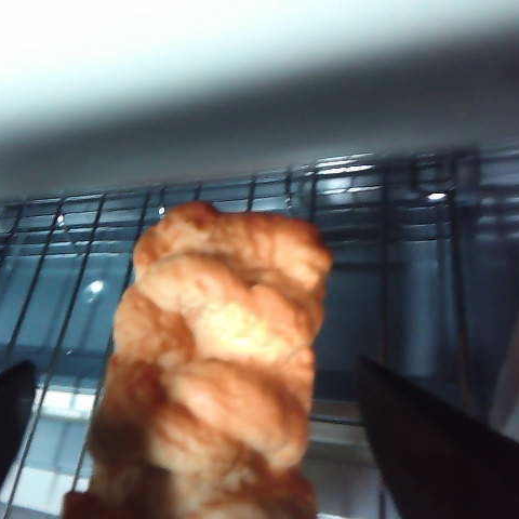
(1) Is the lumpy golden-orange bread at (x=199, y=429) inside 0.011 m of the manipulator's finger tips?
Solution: no
